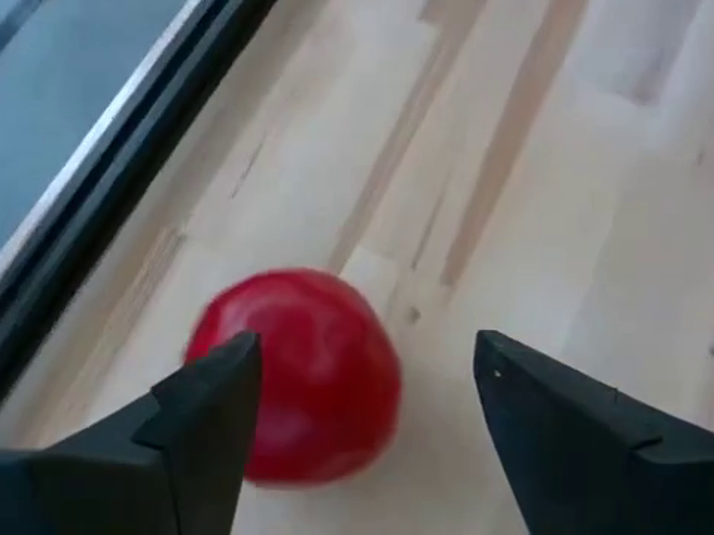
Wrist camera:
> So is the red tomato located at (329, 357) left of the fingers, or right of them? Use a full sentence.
To grasp the red tomato, the jaws have to slide left.
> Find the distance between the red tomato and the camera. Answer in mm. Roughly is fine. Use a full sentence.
From the lens, the red tomato is about 129 millimeters away.
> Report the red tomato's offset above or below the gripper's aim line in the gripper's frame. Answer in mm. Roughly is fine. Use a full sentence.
To line the gripper up with the red tomato in its own frame, it must move 10 millimeters down.
